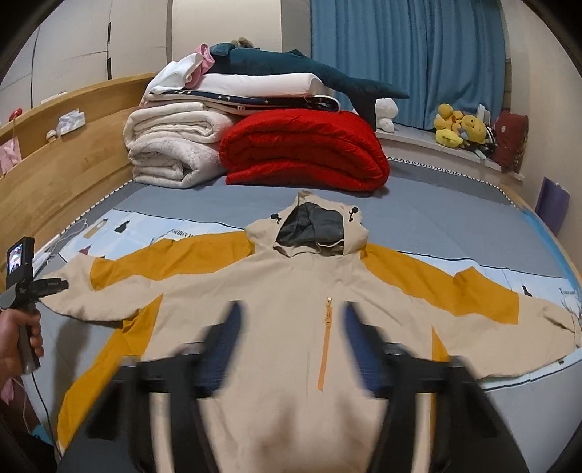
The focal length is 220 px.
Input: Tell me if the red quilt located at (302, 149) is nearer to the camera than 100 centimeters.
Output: Yes.
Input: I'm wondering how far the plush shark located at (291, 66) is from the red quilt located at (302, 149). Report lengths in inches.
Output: 16.5
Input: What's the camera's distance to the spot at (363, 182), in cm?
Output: 68.7
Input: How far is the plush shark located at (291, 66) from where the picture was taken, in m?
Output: 0.688
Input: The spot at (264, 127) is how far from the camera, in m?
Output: 0.637
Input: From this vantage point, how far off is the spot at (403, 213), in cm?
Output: 61.9
